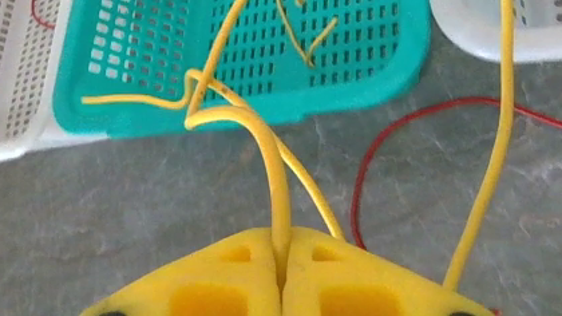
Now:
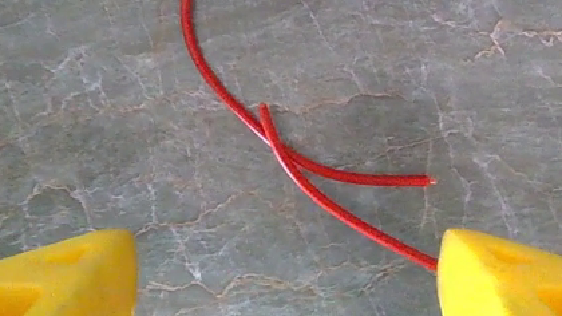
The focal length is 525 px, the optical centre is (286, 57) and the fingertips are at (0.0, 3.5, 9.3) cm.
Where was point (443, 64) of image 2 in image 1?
[495, 243]
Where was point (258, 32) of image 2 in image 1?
[393, 234]
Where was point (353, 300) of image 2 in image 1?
out of view
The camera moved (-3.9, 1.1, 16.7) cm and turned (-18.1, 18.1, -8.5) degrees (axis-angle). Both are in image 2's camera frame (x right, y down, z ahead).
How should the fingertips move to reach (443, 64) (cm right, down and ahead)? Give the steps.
Match in image 1: (495, 243)
Lens distortion: small
Without the rotation = (495, 243) rotated by (18.1, -18.1, 8.5) degrees = (298, 77)
Disparity in x = 298 − 443 = -145 px
Pixels from centre = 298 − 286 = 12 px
Depth = (focal length × move right − pixels from centre × move ahead) ÷ disparity = (525 × (-3.9) − 12 × 16.7) ÷ (-145) = (-2047.5 − 200.4) ÷ (-145) = -2247.9 ÷ (-145) = 15.5 cm
Right of the camera = (x − centre x) × depth ÷ focal length = (443 − 286) × 15.5 ÷ 525 = 4.6 cm
Down from the camera = (y − centre y) × depth ÷ focal length = (64 − 57) × 15.5 ÷ 525 = 0.2 cm
From the fingertips = (right, down, depth) − fingertips = (4.6, 0.2, 15.5) − (0.0, 3.5, 9.3) = (4.6, -3.3, 6.2) cm
Is that point where the fingertips would close? no
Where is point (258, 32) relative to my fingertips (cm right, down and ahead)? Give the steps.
Match in image 1: (393, 234)
Lens distortion: small
Without the rotation = (393, 234) rotated by (18.1, -18.1, 8.5) degrees = (210, 61)
Disparity in x = 210 − 258 = -48 px
Pixels from centre = 210 − 286 = -76 px
Depth = (focal length × move right − pixels from centre × move ahead) ÷ disparity = (525 × (-3.9) − (-76) × 16.7) ÷ (-48) = (-2047.5 − (-1269.2)) ÷ (-48) = -778.3 ÷ (-48) = 16.2 cm
Right of the camera = (x − centre x) × depth ÷ focal length = (258 − 286) × 16.2 ÷ 525 = -0.9 cm
Down from the camera = (y − centre y) × depth ÷ focal length = (32 − 57) × 16.2 ÷ 525 = -0.8 cm
From the fingertips = (right, down, depth) − fingertips = (-0.9, -0.8, 16.2) − (0.0, 3.5, 9.3) = (-0.9, -4.3, 6.9) cm
Is that point where the fingertips would close? no
